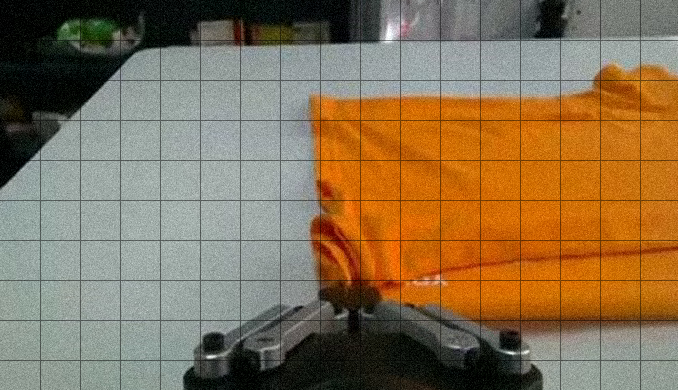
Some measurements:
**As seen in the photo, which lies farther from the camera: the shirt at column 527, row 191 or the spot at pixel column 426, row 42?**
The spot at pixel column 426, row 42

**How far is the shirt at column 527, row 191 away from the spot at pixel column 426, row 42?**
39.3 centimetres

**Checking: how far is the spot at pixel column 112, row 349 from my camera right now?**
22.5 centimetres

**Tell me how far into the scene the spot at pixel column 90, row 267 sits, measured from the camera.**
27.3 centimetres

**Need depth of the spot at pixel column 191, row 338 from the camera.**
23.2 centimetres

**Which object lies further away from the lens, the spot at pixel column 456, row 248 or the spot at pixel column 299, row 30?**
The spot at pixel column 299, row 30

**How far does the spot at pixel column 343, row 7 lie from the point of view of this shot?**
183.0 centimetres

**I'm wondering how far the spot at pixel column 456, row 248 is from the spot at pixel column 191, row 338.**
16.4 centimetres

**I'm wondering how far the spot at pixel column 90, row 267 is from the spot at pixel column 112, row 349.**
7.0 centimetres

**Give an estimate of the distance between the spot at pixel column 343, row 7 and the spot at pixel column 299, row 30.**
21.4 centimetres

